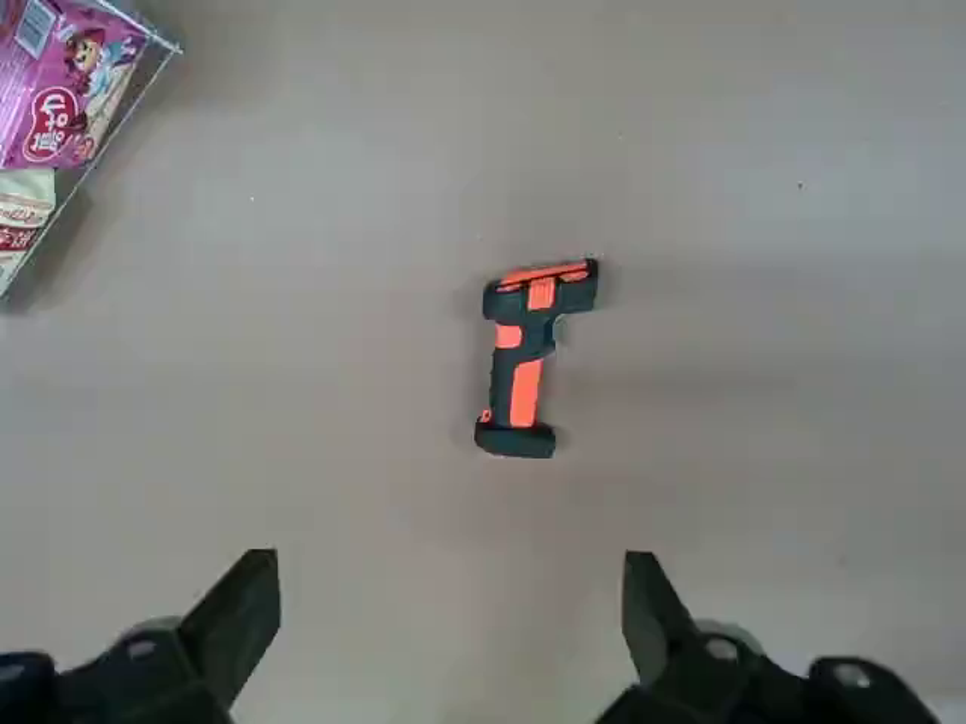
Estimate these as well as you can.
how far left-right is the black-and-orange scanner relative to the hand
right by 4.0 cm
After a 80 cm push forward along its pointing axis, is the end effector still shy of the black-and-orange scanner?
no
